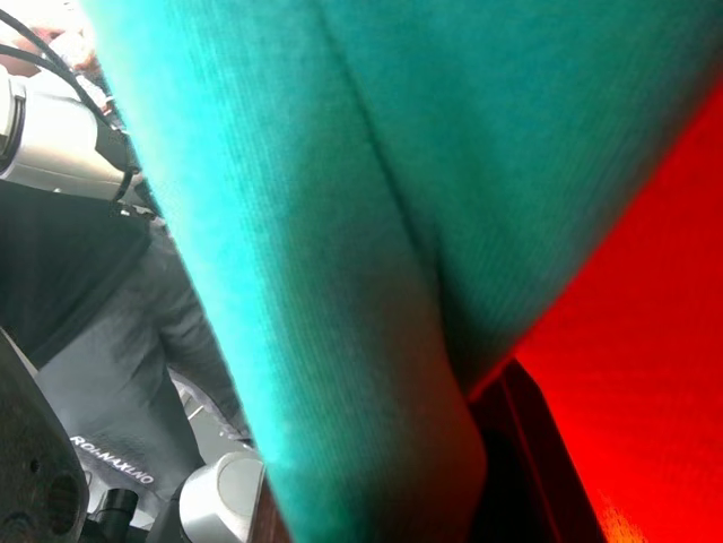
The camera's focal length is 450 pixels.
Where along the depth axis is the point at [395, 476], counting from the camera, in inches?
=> ~2.3 in.
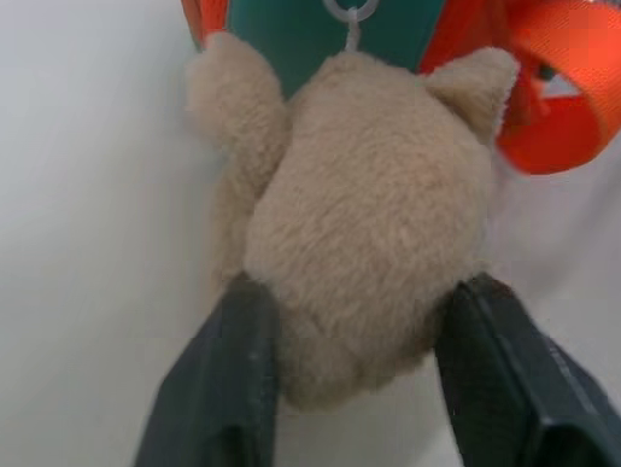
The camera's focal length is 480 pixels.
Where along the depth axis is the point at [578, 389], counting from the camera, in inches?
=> ~2.5 in.
